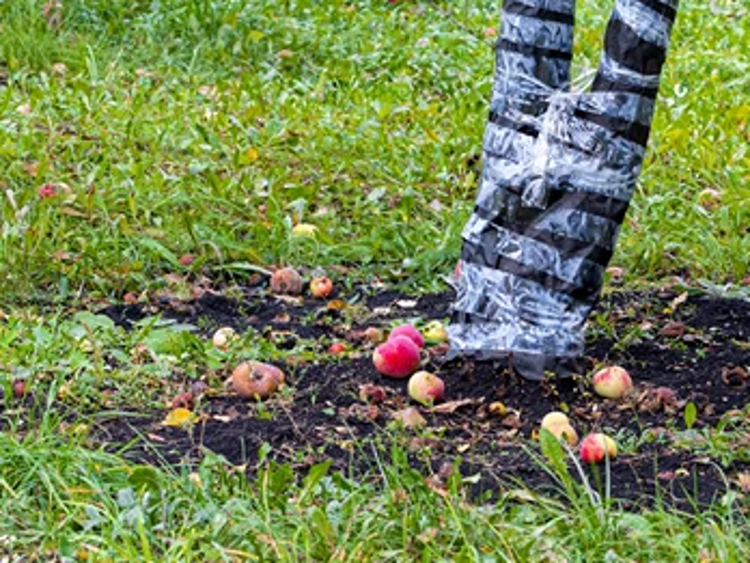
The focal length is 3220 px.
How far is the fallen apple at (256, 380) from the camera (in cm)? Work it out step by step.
Edge pixels: (226, 380), (284, 380)
Physical span ≈ 10.7 cm
Apparent span = 284 - 226 = 58 px
Distance from the camera = focal length × physical span / apparent span = 3220 × 10.7 / 58 = 594.0 cm
